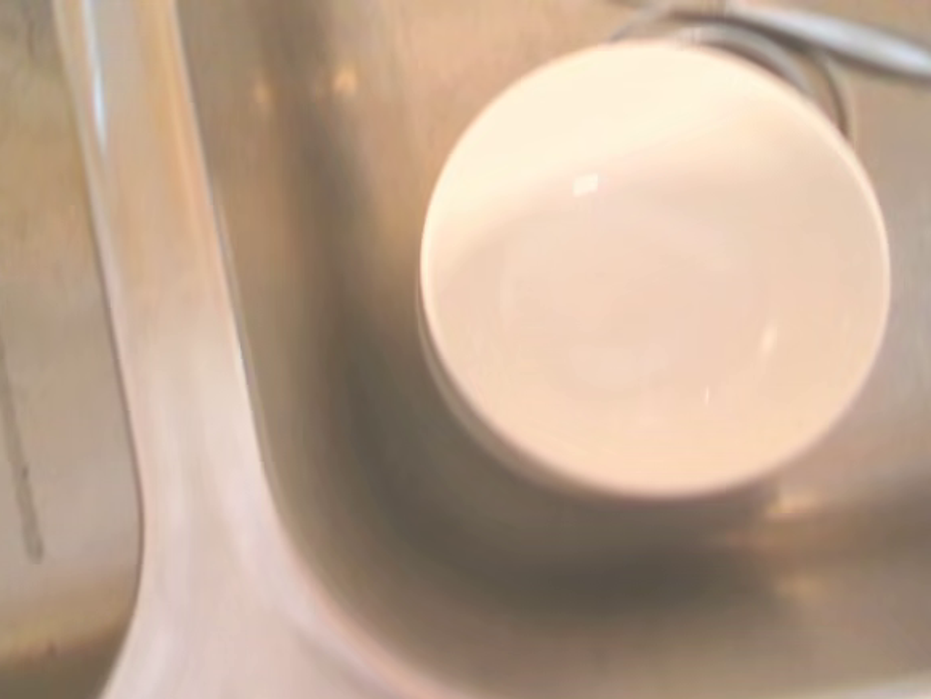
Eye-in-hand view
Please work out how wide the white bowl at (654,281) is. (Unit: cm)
Something like 14.3 cm.

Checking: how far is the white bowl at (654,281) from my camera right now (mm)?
I'd say 313 mm.

